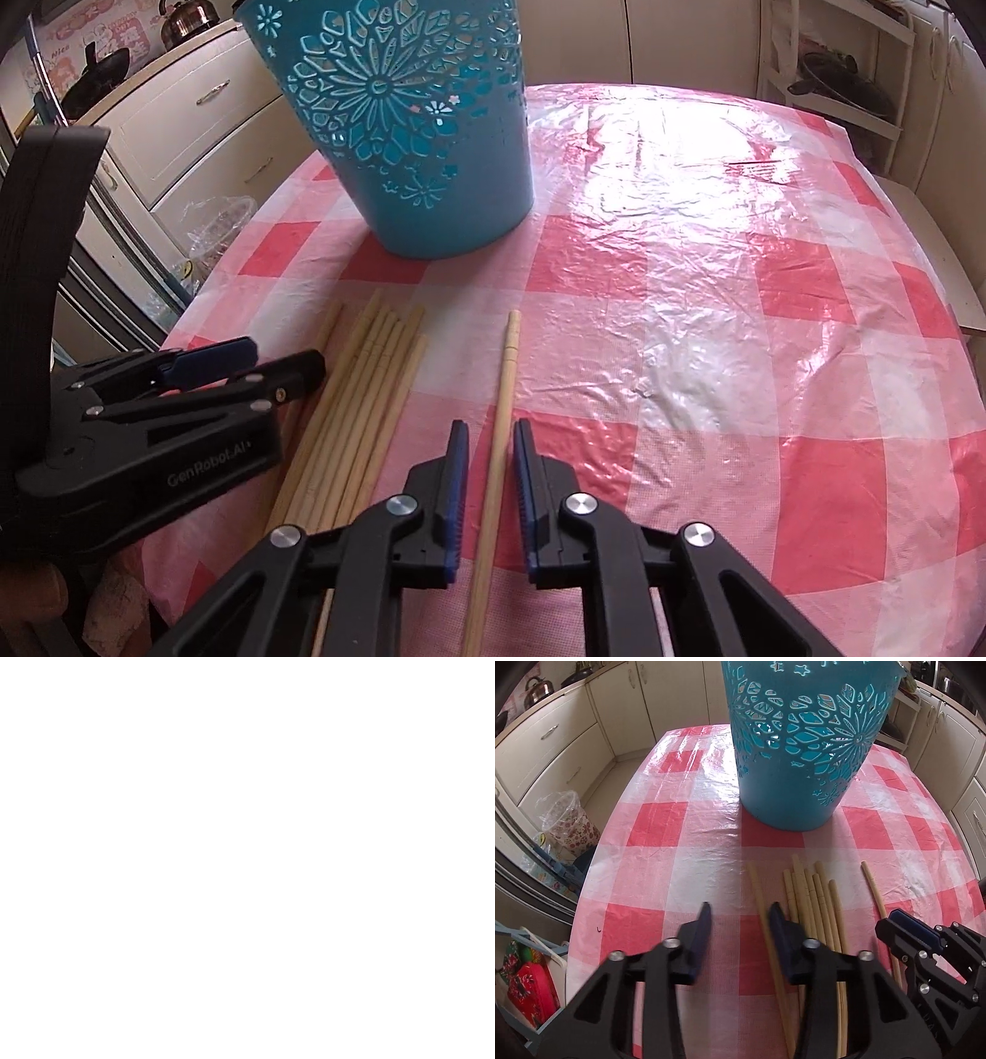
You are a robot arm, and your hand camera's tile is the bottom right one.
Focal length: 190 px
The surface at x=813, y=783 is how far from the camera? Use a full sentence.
In camera coordinates, the surface at x=813, y=783 has a depth of 11.1 centimeters.
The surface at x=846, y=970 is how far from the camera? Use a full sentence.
In camera coordinates, the surface at x=846, y=970 has a depth of 6.2 centimeters.
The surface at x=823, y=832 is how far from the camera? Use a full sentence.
In camera coordinates, the surface at x=823, y=832 has a depth of 16.5 centimeters.
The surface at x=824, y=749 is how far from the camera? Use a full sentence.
In camera coordinates, the surface at x=824, y=749 has a depth of 8.6 centimeters.
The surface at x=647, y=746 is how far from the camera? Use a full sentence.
In camera coordinates, the surface at x=647, y=746 has a depth of 99.0 centimeters.
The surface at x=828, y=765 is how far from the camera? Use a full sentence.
In camera coordinates, the surface at x=828, y=765 has a depth of 9.7 centimeters.
